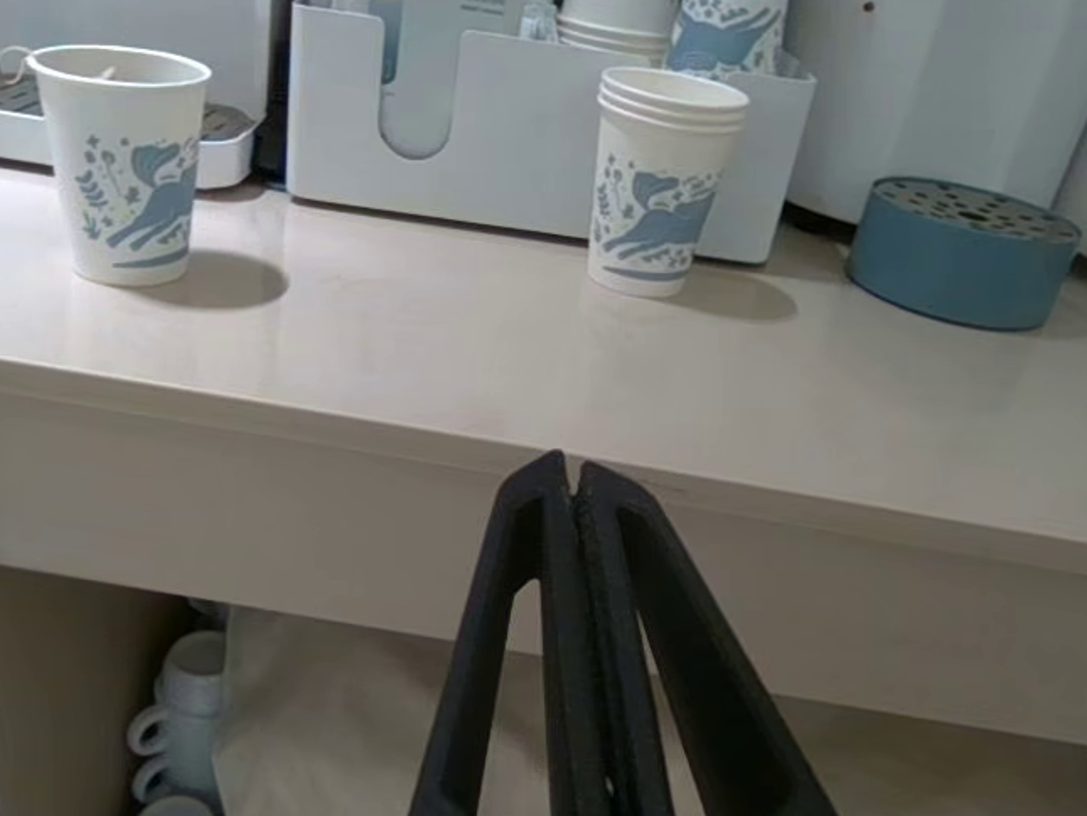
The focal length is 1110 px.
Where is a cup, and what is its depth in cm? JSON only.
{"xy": [120, 93], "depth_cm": 44.8}
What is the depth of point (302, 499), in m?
0.45
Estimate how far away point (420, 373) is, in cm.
46.8
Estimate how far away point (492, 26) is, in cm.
57.8
